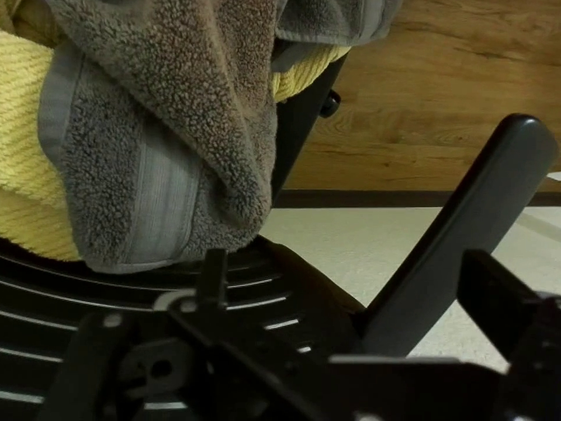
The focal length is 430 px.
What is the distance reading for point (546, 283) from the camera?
75.8 centimetres

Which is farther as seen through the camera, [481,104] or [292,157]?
[481,104]

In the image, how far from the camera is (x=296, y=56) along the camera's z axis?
0.391 meters

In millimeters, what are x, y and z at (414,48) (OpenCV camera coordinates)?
(329, -398, 1071)

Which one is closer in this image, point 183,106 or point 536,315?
point 536,315

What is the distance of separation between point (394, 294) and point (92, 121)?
0.769 ft

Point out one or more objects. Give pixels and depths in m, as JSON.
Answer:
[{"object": "armrest", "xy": [467, 225], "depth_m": 0.319}]

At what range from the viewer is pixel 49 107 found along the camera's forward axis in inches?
9.02

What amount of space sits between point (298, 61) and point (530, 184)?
218mm

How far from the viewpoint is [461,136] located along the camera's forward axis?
1.214 m

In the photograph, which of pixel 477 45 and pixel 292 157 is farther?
pixel 477 45

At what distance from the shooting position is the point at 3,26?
0.264 meters

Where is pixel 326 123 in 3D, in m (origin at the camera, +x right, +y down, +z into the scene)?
(0.114, -0.214, 1.061)

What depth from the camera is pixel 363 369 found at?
0.305ft

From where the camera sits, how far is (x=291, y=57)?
0.390 metres

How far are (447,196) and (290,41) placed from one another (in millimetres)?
958

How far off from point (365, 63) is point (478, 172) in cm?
80.2

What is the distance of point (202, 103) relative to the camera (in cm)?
24.8
